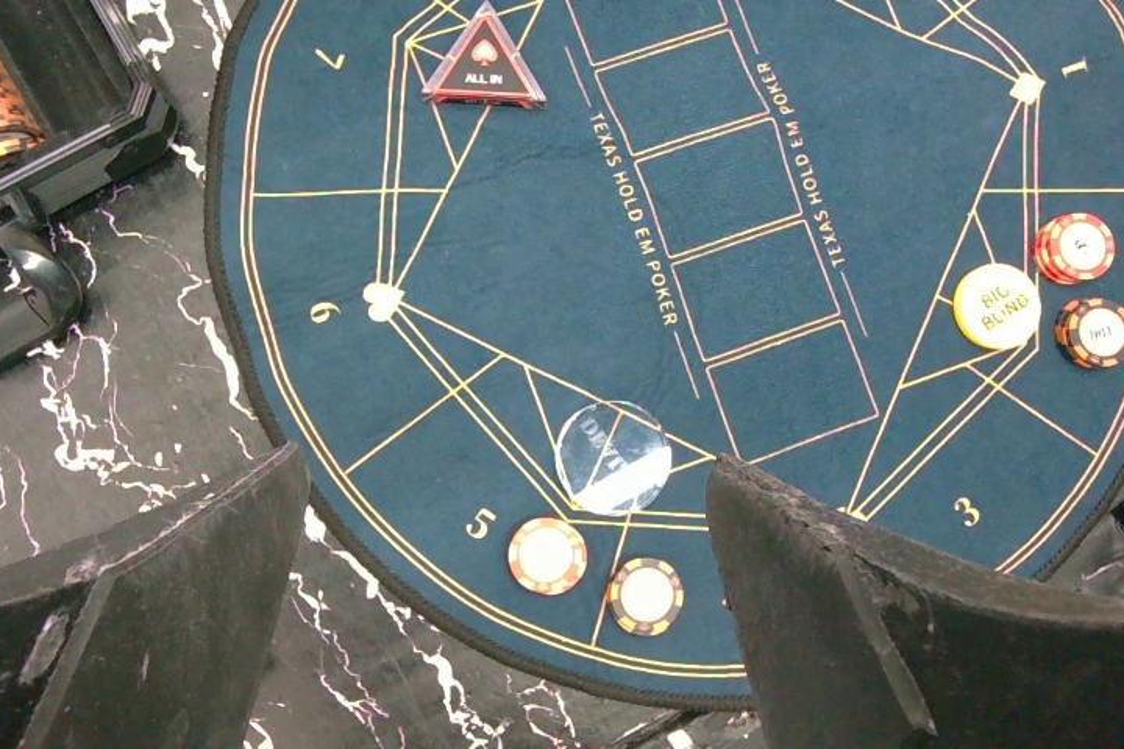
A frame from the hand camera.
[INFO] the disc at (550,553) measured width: 4.3 centimeters.
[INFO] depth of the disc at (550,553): 36.2 centimeters.
